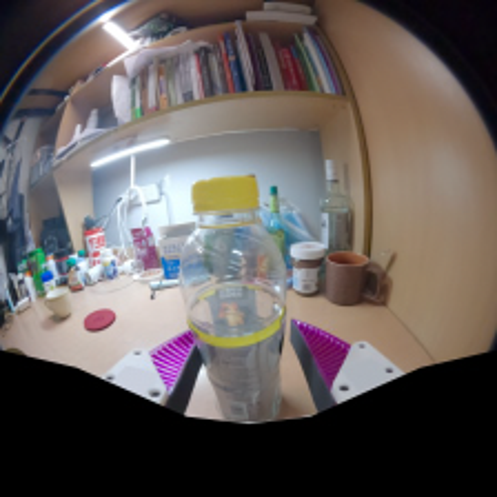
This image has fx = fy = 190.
**Give me the range from the camera to the brown mug at pixel x=351, y=276. Tell me briefly.**
350 millimetres from the camera.

**Between the small jar at pixel x=307, y=258 and the yellow cap at pixel x=229, y=191, which is nearer the lens? Tell me briefly.**
The closer one is the yellow cap.

**Width across the yellow cap at pixel x=229, y=191, please. Tell me briefly.**
About 17 millimetres across.

**The yellow cap at pixel x=229, y=191, length end to end? Tell me briefly.**
35 millimetres or so.

